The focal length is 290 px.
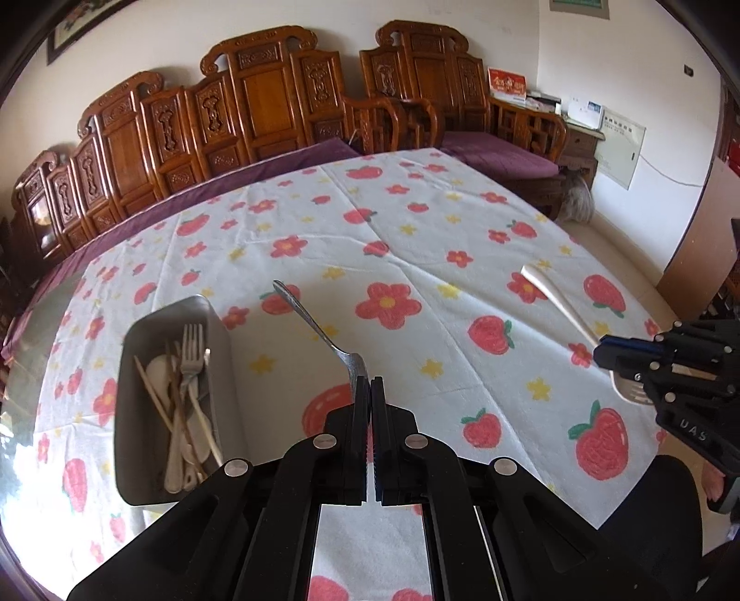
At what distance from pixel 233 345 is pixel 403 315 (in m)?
0.191

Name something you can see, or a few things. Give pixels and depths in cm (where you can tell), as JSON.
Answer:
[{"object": "grey metal box", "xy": [222, 352], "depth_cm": 25.5}, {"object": "metal spoon", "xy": [315, 324]}, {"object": "metal fork", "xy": [192, 347], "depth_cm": 26.6}]

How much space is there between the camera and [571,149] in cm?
103.0

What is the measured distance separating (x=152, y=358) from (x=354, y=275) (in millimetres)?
279

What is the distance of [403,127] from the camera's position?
684 mm

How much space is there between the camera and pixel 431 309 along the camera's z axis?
0.308 m

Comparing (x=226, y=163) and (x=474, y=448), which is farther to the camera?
(x=226, y=163)

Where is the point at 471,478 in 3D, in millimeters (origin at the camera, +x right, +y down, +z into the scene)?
(29, 48, 69)

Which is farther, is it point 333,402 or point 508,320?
point 508,320

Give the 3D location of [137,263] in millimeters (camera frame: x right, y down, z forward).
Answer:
(-474, -105, 431)

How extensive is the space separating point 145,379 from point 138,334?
0.195 feet

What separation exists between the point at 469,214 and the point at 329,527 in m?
0.469

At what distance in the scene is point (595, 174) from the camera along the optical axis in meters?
1.175

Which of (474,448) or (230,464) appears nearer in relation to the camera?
(230,464)

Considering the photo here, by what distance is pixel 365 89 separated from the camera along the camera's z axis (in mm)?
1037

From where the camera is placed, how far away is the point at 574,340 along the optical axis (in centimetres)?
26.5

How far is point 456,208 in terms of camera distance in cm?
45.2

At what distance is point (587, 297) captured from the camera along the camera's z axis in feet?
1.006
